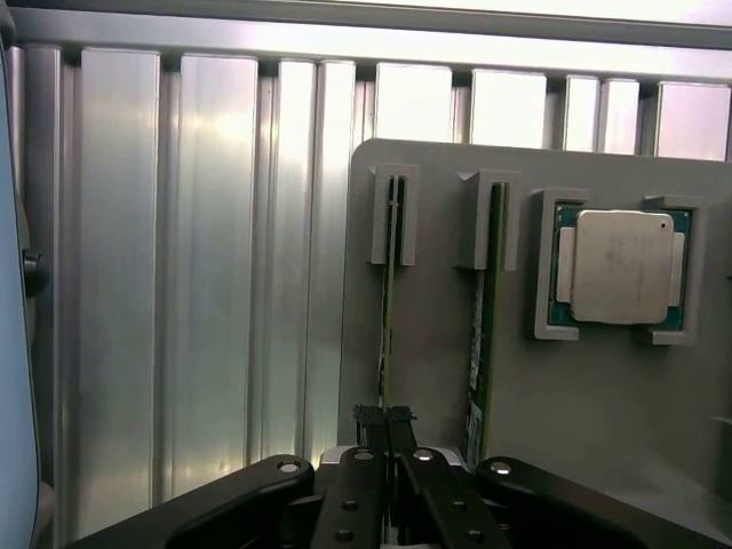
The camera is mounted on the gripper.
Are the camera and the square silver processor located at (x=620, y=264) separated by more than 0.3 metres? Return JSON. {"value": false}
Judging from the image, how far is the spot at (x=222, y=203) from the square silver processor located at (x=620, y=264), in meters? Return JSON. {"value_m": 0.160}
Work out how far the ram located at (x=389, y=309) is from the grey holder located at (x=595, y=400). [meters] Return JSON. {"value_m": 0.099}
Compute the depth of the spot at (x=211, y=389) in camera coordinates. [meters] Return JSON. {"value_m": 0.189}
